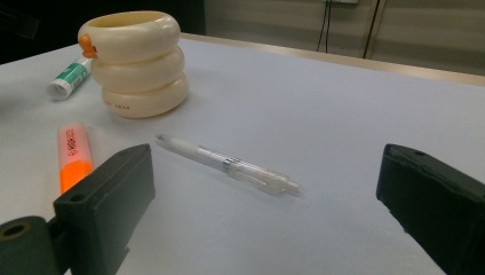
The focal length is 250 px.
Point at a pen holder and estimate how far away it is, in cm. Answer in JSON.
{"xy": [128, 40], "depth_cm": 22.9}
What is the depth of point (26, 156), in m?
0.239
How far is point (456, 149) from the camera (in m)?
0.221
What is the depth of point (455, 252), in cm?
6.5
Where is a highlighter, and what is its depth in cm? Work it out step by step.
Position in the image: (73, 142)
Endpoints: (58, 158), (90, 156)
Size in the image = sqrt((90 - 58)^2 + (158 - 156)^2) = 32 px
Actual size ≈ 2.7 cm
Depth = focal length * actual size / size in the image = 250 * 2.7 / 32 = 21.1 cm
